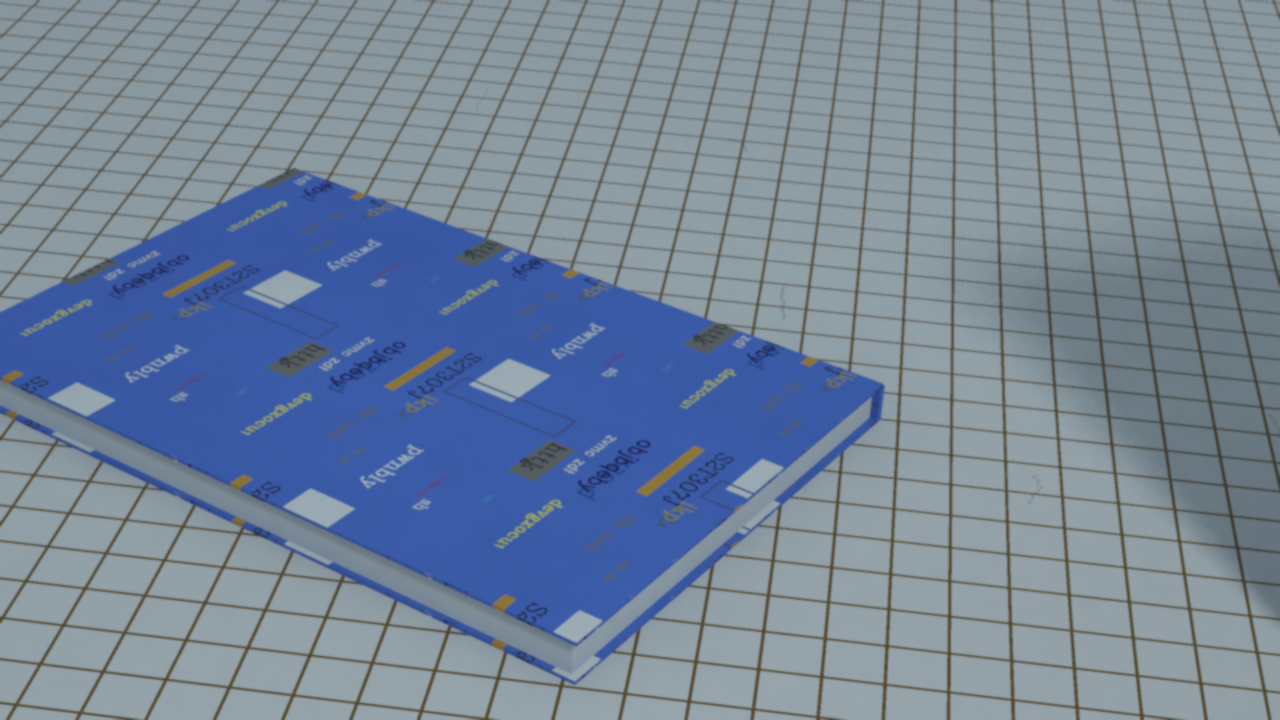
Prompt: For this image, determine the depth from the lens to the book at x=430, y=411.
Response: I'd estimate 20.6 inches.

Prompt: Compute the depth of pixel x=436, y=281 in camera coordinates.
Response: Somewhere near 22.8 inches.

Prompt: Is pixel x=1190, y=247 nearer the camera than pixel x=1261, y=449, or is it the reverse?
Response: It's pixel x=1261, y=449.

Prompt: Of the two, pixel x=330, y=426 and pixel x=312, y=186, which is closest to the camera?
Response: Closer: pixel x=330, y=426

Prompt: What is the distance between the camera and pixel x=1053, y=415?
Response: Estimated at 21.9 inches.

